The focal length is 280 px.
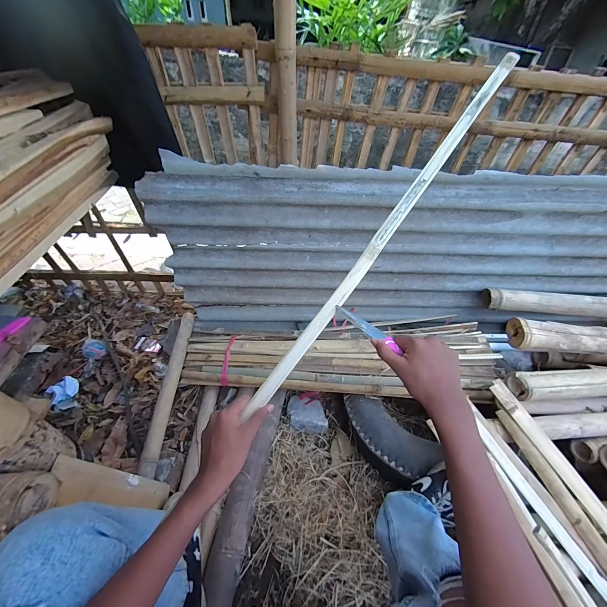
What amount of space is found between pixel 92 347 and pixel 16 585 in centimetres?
92.6

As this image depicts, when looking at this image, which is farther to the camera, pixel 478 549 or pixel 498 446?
pixel 498 446

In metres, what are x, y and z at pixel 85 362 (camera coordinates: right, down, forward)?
(-0.807, 0.220, 1.048)

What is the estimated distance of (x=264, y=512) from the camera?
0.77 meters

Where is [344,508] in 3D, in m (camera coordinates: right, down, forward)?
(0.111, 0.548, 0.756)

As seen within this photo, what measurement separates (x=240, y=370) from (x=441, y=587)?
2.319 ft

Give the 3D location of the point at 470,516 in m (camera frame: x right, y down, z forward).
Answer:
(0.182, 0.232, 0.308)

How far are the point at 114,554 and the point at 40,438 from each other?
8.36 inches

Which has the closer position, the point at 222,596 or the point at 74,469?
the point at 74,469

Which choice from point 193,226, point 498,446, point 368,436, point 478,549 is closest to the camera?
point 478,549

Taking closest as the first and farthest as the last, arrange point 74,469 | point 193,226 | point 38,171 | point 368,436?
point 74,469, point 38,171, point 368,436, point 193,226

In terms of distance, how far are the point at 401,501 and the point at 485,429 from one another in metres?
0.25

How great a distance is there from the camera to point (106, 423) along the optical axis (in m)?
0.92

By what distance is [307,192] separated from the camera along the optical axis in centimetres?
81.6

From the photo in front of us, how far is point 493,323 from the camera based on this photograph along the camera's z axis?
3.495 feet

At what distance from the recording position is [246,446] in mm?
392

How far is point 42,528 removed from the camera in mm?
321

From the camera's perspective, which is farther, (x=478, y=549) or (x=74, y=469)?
(x=74, y=469)

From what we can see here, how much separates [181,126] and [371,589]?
1363 millimetres

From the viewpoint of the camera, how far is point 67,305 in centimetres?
122.3

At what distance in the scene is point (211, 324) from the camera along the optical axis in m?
1.08

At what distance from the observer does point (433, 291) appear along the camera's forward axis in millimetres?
1014

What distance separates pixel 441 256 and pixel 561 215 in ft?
1.09
